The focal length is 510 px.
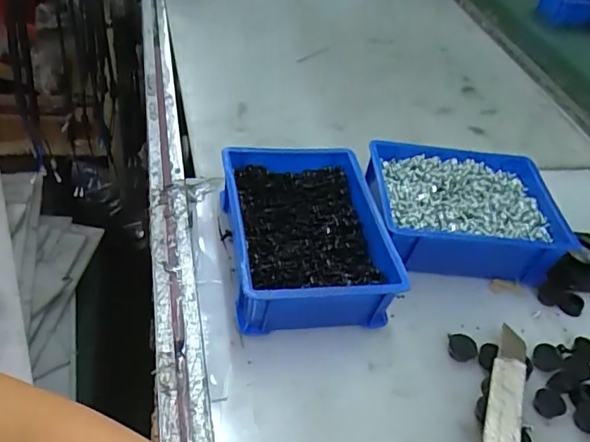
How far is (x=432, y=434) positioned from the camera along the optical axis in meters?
0.427

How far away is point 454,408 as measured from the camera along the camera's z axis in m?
0.447

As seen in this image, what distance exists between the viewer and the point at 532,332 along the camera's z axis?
519mm

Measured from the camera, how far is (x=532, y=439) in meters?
0.436

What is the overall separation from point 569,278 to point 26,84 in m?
0.993

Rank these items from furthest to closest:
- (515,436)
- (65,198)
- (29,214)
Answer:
(65,198) → (29,214) → (515,436)

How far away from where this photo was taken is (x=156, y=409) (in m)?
0.394

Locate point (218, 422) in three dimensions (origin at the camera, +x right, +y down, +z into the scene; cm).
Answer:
(-6.0, 15.9, 40.3)

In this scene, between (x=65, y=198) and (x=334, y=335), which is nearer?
(x=334, y=335)

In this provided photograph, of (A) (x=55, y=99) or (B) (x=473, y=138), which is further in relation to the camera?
(A) (x=55, y=99)

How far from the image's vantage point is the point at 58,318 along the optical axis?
1037 mm

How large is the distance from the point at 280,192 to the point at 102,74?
630 millimetres

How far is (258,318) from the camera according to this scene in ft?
1.445

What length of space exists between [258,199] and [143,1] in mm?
468

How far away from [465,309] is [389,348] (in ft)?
0.312

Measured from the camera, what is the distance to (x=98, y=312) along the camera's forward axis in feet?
4.744

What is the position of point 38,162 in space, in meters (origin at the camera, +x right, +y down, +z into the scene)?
(-0.571, -0.130, 1.111)

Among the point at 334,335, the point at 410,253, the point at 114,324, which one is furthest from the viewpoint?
the point at 114,324

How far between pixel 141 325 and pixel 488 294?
1106 millimetres

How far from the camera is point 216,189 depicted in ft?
1.894

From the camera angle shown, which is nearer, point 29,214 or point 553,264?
point 553,264

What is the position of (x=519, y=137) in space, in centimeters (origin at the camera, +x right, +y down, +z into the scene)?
(33.5, -12.5, 79.4)

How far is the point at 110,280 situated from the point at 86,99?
1.834ft
